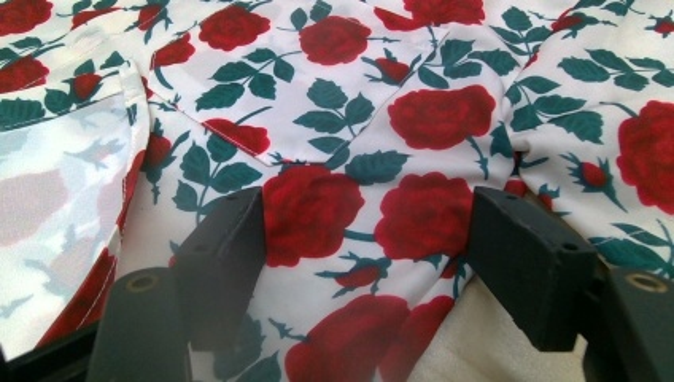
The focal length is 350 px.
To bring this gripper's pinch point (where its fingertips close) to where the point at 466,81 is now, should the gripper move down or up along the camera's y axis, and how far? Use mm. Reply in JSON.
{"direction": "up", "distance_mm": 47}

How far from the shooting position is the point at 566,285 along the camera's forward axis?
61 millimetres

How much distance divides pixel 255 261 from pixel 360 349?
0.034m

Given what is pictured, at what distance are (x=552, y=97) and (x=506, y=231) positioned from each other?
0.274 feet

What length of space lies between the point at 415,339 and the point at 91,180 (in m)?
0.115

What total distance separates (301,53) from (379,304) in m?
0.110

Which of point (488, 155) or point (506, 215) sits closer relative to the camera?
point (506, 215)

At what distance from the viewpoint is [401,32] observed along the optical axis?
0.153 m

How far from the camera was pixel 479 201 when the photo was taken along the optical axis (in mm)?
82

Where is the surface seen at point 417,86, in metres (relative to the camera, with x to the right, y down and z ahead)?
(0.031, -0.040, 0.133)

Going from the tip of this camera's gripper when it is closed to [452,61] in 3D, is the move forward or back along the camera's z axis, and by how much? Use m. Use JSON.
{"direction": "forward", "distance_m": 0.028}

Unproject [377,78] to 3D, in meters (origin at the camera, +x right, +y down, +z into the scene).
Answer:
(0.016, -0.045, 0.138)

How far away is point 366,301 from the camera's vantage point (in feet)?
0.295

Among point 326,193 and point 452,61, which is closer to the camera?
point 326,193

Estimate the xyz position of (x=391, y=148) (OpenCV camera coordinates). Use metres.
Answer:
(0.019, -0.014, 0.118)

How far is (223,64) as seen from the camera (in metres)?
0.146

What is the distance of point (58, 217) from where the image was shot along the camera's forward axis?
0.359 feet

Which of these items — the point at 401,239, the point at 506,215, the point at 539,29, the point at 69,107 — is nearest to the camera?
the point at 506,215

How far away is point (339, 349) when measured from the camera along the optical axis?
0.276 feet

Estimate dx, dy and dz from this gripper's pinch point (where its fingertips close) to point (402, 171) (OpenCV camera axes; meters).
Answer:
(0.013, -0.013, 0.001)

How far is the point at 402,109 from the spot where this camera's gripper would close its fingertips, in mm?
42

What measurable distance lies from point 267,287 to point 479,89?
98 millimetres

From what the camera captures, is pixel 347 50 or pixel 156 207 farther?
pixel 347 50

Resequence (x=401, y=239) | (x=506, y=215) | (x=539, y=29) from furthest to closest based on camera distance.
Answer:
(x=539, y=29) > (x=401, y=239) > (x=506, y=215)

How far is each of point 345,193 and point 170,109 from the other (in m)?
0.077

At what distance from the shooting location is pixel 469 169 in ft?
0.360

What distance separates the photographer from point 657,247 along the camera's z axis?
0.309 ft
